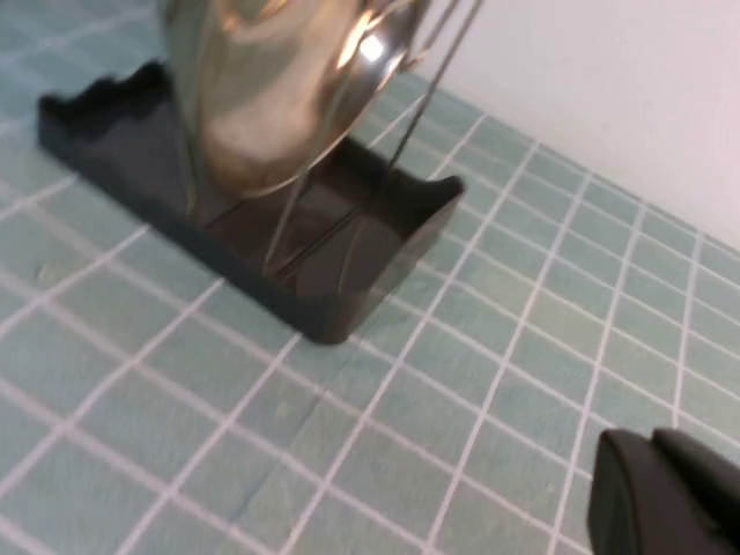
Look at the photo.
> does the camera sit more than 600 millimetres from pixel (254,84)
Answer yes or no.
no
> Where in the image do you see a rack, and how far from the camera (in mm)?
(334,295), 320 millimetres
